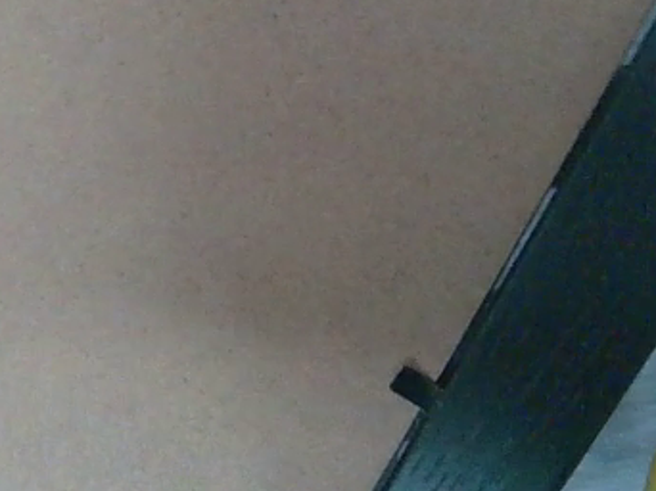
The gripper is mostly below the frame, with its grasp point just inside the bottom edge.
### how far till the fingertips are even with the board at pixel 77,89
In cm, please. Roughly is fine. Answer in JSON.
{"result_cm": 6}

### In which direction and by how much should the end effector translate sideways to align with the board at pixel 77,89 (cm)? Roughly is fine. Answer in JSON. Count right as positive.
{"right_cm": -4}

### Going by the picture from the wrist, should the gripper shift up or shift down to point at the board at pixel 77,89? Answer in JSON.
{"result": "up"}

